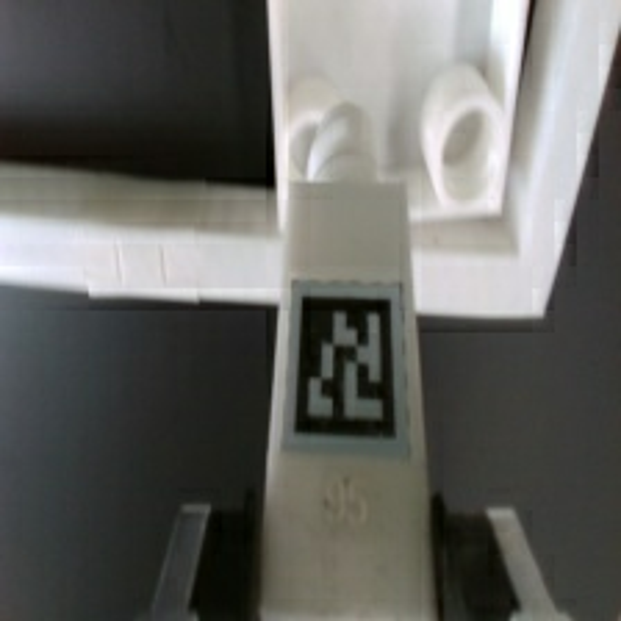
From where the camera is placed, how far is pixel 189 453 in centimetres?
28.4

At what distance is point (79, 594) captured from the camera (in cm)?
32.6

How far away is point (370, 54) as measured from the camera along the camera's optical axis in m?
0.20

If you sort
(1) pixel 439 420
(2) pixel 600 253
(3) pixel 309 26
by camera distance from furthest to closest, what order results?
(1) pixel 439 420
(2) pixel 600 253
(3) pixel 309 26

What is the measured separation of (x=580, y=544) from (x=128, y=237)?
13.06 inches

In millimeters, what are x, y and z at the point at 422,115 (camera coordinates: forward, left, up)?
(211, -52, 52)

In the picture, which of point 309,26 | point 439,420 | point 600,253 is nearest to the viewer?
point 309,26

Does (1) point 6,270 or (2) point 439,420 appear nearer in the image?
(1) point 6,270

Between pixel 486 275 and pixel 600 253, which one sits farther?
pixel 600 253

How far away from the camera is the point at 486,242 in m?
0.21

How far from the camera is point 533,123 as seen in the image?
0.20 meters

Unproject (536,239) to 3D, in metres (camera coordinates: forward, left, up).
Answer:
(0.207, -0.104, 0.017)

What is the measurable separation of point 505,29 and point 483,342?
106 millimetres

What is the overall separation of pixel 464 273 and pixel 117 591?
0.28 m

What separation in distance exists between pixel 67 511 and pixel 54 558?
0.107ft

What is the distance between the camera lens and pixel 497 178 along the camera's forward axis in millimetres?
198

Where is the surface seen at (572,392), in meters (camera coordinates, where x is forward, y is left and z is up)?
(0.276, -0.162, -0.031)

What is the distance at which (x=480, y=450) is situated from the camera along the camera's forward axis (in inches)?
11.43

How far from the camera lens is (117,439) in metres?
0.28

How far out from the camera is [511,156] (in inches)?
8.57

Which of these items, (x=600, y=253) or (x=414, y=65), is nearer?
(x=414, y=65)

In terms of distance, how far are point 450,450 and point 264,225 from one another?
0.16 meters

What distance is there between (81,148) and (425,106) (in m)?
0.17
